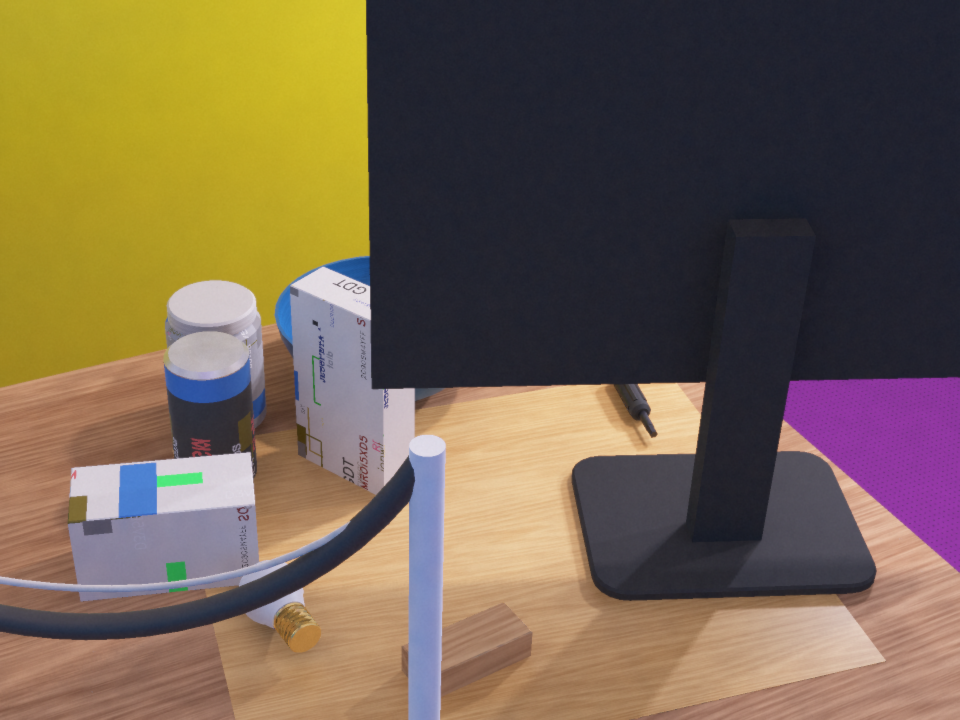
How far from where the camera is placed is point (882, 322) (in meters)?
1.059

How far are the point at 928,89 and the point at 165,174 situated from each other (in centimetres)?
84.1

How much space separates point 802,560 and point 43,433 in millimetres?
640

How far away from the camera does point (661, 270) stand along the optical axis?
1020mm

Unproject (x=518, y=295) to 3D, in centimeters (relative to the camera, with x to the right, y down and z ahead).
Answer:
(2.7, -4.5, 102.2)

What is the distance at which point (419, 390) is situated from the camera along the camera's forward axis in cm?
123.6

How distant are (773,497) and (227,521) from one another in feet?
1.444

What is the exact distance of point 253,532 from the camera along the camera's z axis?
3.478 feet

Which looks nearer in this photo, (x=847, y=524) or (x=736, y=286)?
(x=736, y=286)

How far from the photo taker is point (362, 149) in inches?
63.61

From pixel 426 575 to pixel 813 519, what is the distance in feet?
1.908

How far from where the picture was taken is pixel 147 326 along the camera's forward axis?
5.259 feet

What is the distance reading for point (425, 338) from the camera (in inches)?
40.78

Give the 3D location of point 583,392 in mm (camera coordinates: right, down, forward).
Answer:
(94, 29, 1312)

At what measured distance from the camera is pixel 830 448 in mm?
2791

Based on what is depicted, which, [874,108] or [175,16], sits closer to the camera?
[874,108]
